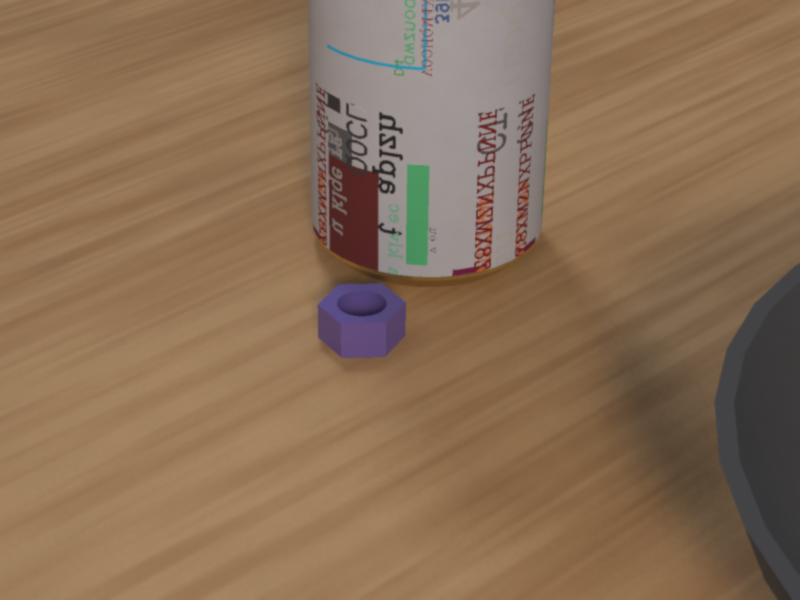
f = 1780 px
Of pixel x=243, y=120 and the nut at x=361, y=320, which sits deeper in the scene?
Pixel x=243, y=120.
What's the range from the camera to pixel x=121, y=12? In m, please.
0.531 m.
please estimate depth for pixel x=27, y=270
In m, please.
0.400 m.
